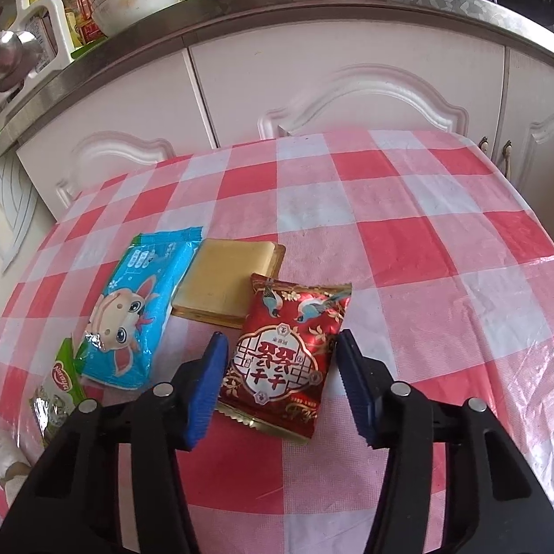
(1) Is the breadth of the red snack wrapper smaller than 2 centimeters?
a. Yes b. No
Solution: b.
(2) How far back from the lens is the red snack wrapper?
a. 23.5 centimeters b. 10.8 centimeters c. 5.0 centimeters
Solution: b.
